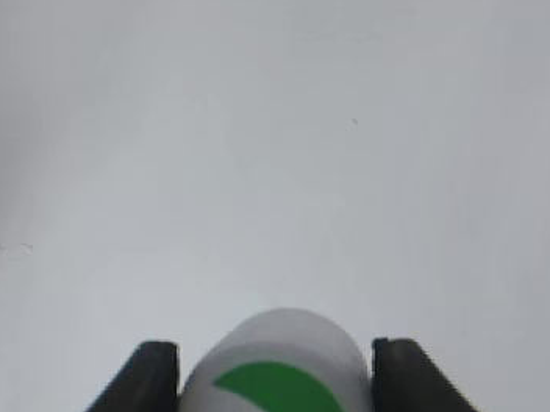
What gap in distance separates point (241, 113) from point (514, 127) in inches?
4.77

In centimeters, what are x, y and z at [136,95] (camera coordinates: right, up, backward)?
(-5.9, 4.7, -33.4)

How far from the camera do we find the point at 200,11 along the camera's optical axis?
1.095 ft

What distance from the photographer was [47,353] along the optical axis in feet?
1.105

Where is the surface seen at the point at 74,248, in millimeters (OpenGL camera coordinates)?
(-87, -19, -335)

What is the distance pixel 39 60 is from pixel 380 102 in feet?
0.483

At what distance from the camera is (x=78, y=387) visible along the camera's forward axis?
1.109 ft

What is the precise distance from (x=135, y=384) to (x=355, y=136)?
25.0cm

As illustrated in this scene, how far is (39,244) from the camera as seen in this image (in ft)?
1.097

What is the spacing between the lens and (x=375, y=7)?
33.7cm

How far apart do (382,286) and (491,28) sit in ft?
0.403

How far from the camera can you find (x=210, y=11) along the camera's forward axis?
1.095ft

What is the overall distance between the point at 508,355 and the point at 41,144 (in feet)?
0.745

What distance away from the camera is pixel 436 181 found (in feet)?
1.117

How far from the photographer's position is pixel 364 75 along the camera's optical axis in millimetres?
337

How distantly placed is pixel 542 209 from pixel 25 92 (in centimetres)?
23.2

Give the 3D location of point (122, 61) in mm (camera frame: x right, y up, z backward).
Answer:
(-65, 62, -333)

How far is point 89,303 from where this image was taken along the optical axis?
336mm
